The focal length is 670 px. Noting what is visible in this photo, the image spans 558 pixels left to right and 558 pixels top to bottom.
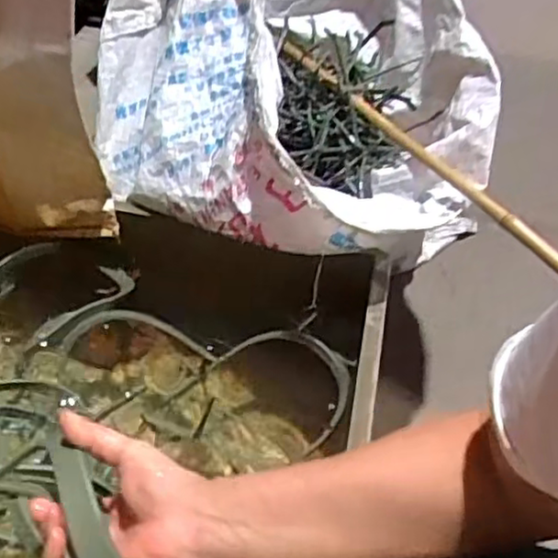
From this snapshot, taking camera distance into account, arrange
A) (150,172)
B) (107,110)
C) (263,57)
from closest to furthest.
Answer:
(263,57), (150,172), (107,110)

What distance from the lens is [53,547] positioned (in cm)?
40.3

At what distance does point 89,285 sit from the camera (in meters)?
0.941

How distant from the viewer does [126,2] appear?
996 mm

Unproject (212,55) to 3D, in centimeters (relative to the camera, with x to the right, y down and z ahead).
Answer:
(-9.0, -29.9, 88.1)

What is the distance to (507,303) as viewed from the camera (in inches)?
42.62

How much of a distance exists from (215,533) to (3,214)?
2.199 feet

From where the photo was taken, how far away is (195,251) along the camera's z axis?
0.935 m

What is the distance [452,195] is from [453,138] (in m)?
0.068

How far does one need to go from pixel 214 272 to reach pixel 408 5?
464mm

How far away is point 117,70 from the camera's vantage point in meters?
0.994

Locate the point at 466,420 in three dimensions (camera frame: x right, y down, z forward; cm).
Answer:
(11.6, 8.8, 42.9)

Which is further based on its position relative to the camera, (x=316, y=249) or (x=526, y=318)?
(x=526, y=318)

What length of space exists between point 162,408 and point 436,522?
0.423 metres

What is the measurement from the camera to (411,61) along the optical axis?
97.2 centimetres

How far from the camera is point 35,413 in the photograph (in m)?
0.734

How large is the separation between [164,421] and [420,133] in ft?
1.686

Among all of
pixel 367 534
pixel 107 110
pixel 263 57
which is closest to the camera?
pixel 367 534

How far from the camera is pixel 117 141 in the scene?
100.9 cm

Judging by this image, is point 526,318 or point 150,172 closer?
point 150,172

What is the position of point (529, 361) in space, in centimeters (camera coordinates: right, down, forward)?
(12.1, 4.0, 33.7)

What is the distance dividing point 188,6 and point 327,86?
0.220 meters

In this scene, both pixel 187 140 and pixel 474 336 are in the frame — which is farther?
pixel 474 336
